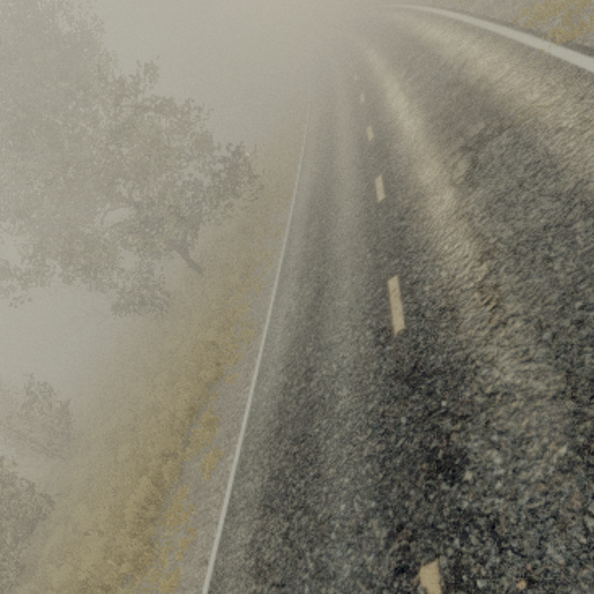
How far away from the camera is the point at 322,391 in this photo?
7643mm

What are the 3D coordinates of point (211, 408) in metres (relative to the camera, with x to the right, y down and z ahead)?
(-2.04, 2.67, 11.88)

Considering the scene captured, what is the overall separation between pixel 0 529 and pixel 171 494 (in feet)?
26.9

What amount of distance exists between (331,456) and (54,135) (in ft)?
57.3

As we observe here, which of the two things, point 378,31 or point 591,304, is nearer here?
point 591,304

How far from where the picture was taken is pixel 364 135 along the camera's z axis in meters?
17.0

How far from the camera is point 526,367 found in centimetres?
497

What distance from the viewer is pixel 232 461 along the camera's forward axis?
29.2 feet

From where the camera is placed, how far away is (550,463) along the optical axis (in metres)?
4.05

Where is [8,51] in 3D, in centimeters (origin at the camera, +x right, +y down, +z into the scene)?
(-956, -795, 1756)

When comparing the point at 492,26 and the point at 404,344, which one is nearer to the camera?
the point at 404,344

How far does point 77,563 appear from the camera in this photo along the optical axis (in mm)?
11051

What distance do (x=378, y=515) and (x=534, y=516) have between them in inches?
61.4

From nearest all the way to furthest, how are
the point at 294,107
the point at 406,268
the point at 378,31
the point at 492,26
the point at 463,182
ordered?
1. the point at 406,268
2. the point at 463,182
3. the point at 492,26
4. the point at 378,31
5. the point at 294,107

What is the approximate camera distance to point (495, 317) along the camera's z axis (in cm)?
584

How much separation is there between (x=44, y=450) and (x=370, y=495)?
21697 mm

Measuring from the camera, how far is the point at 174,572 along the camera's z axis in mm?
7647

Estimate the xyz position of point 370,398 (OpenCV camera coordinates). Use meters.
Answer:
(0.90, 1.31, 6.52)

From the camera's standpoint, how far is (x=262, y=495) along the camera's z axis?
6957mm

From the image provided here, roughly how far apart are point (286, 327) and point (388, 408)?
510 centimetres

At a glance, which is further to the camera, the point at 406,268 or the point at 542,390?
the point at 406,268

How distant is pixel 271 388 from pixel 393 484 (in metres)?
4.48

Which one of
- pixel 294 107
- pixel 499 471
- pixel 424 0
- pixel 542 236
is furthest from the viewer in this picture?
pixel 294 107
